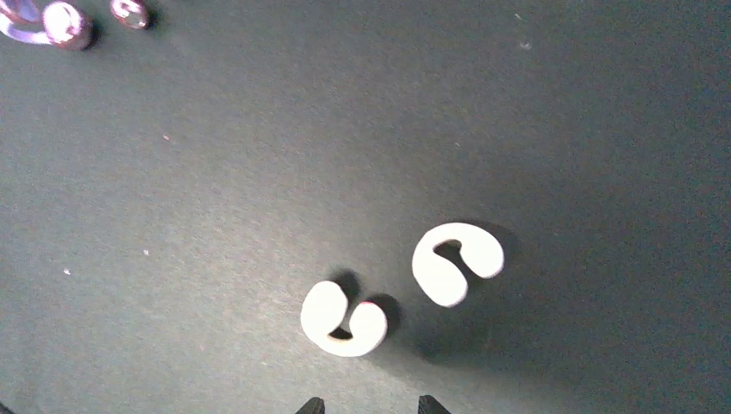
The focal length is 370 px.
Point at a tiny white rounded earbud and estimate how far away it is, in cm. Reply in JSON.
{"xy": [326, 301], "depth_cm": 12.8}
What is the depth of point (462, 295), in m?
0.115
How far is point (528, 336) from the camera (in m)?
0.121
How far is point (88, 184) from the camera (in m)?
0.159
